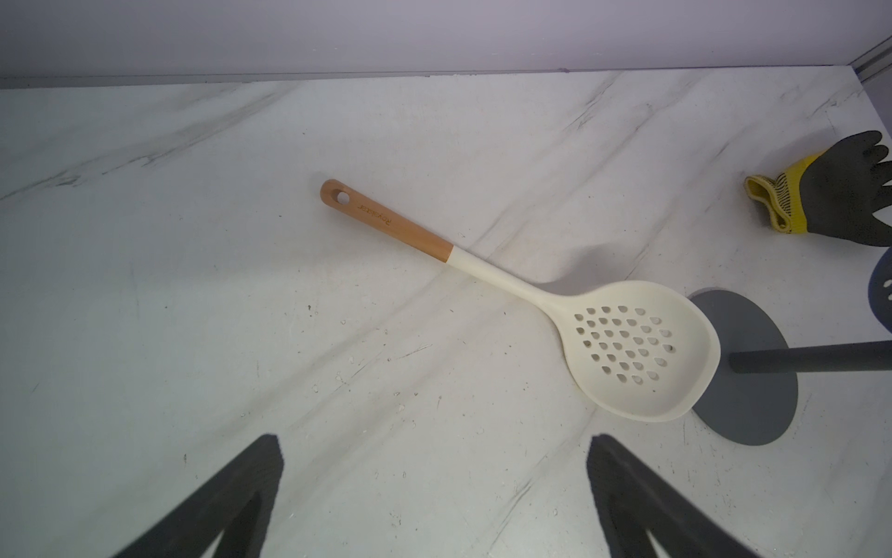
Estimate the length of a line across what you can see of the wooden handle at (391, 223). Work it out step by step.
Actual size: about 12.3 cm
Edges: (321, 187), (450, 253)
Apparent size = sqrt((450 - 321)^2 + (253 - 187)^2) = 145 px
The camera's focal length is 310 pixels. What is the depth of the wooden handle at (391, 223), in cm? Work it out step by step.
Depth = focal length * actual size / apparent size = 310 * 12.3 / 145 = 26.3 cm
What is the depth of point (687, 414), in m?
0.296
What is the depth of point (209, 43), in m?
0.294
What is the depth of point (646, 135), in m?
0.375
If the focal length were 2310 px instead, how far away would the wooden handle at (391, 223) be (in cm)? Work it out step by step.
Depth = focal length * actual size / apparent size = 2310 * 12.3 / 145 = 196.0 cm
